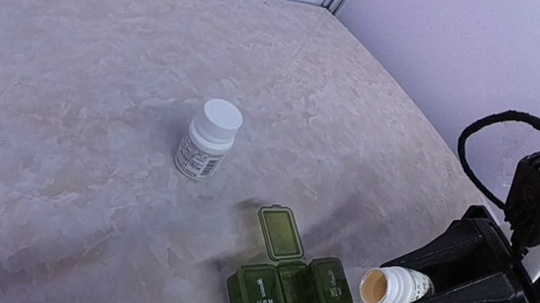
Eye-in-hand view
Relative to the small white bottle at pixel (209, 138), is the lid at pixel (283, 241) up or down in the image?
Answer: down
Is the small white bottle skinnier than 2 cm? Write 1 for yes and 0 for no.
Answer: 0
